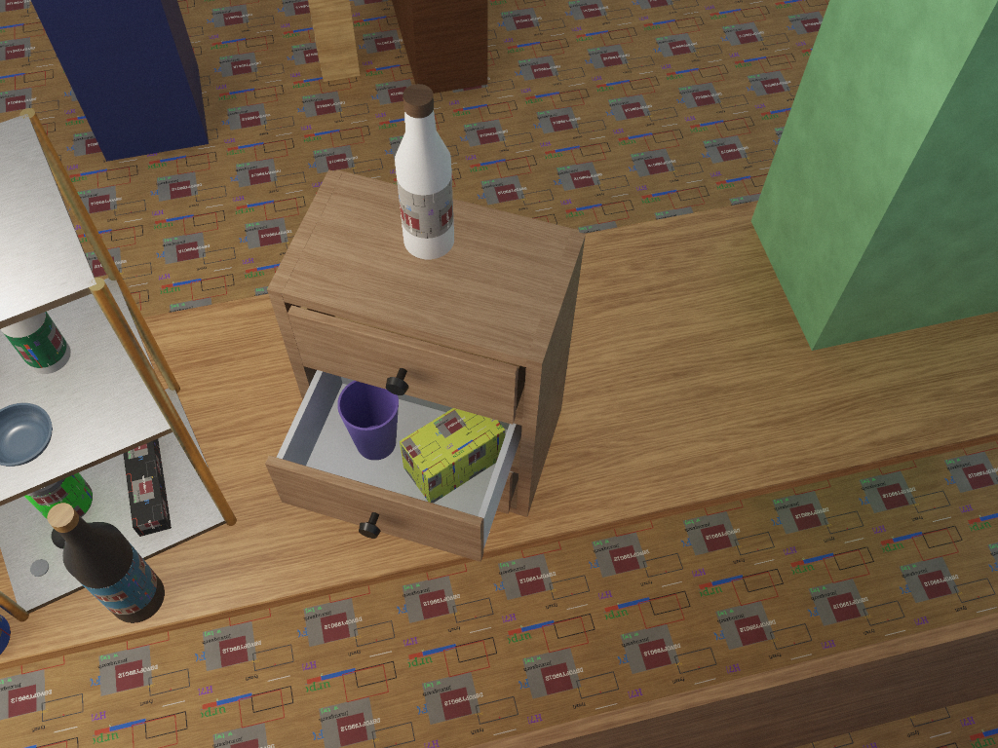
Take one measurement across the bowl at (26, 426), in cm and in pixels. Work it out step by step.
Real span ≈ 7.2 cm
Edge pixels: (26, 403), (26, 463)
Span in pixels = 463 − 403 = 60 px
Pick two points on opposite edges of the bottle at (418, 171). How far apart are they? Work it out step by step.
Real span ≈ 5.8 cm
Edge pixels: (396, 173), (451, 169)
Span in pixels = √((451 − 396)² + (173 − 169)²) = 55 px
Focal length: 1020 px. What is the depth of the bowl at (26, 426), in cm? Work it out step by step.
Depth = focal length × real span ÷ span in pixels = 1020 × 7.2 ÷ 60 = 122.4 cm
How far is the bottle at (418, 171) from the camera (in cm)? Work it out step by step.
Depth = focal length × real span ÷ span in pixels = 1020 × 5.8 ÷ 55 = 107.6 cm
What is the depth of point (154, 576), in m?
1.402
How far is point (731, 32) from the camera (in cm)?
290.3
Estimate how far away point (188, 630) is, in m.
2.021
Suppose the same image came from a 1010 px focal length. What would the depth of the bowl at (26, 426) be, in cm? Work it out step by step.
Depth = focal length × real span ÷ span in pixels = 1010 × 7.2 ÷ 60 = 121.2 cm
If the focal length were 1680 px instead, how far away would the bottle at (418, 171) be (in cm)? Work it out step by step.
Depth = focal length × real span ÷ span in pixels = 1680 × 5.8 ÷ 55 = 177.2 cm
